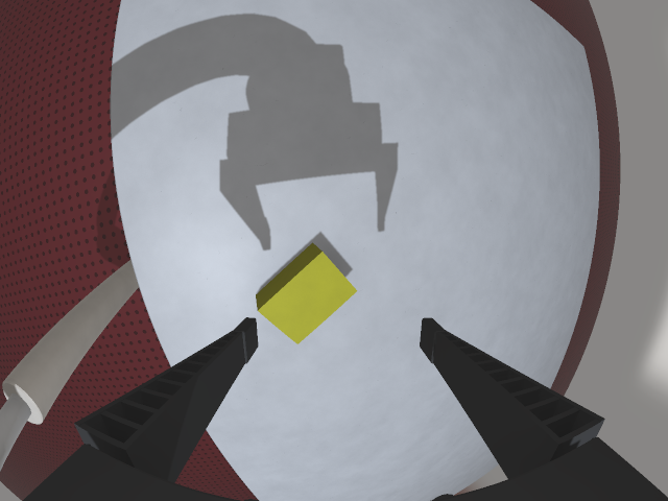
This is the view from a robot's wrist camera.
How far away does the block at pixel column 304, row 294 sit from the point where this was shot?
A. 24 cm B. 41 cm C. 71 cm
A
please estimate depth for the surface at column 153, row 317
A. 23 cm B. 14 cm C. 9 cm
A
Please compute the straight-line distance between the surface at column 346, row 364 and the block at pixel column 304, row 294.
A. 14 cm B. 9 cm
A
